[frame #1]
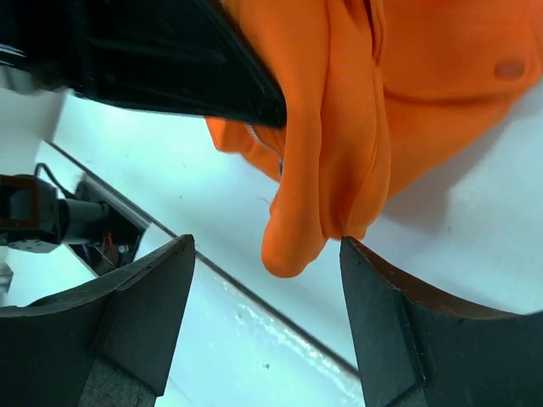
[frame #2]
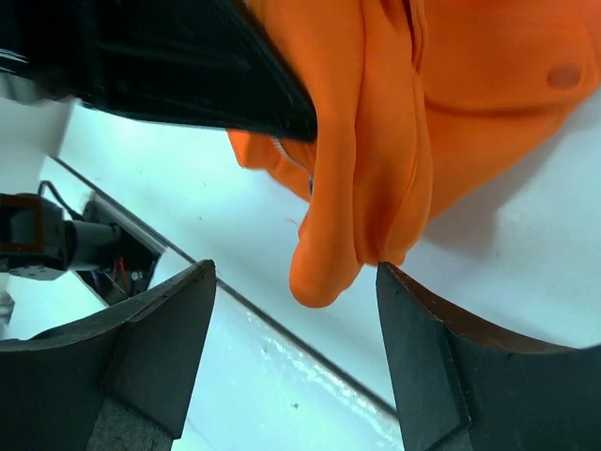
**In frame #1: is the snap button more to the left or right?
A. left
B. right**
B

